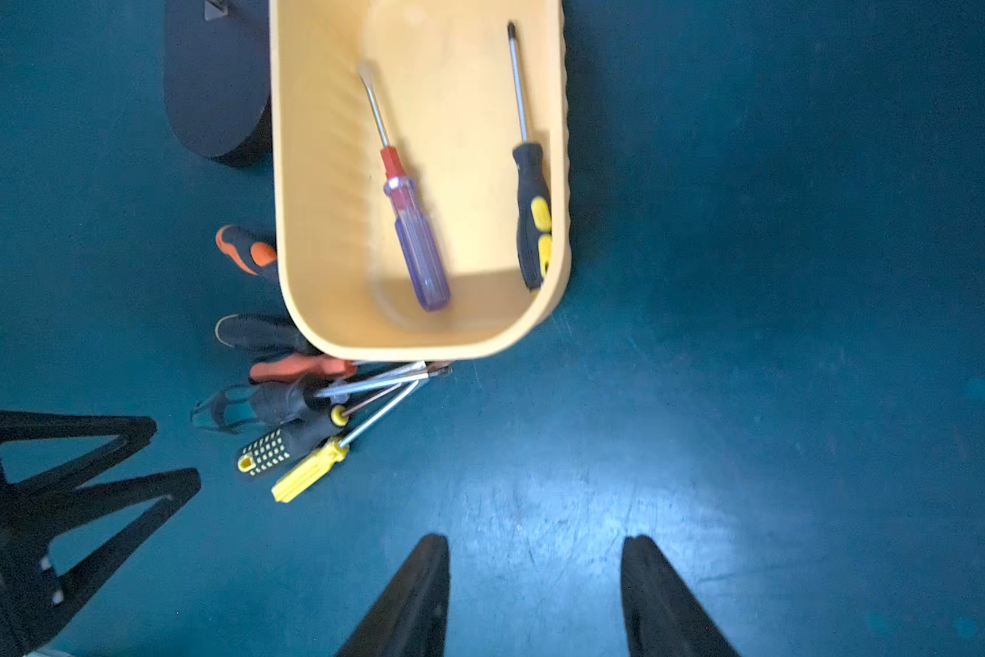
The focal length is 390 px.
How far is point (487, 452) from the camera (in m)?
0.26
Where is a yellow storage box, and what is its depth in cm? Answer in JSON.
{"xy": [435, 44], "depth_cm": 26.3}
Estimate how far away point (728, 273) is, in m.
0.21
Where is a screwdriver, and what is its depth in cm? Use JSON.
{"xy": [412, 227], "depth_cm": 25.0}
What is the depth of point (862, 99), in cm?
19.6
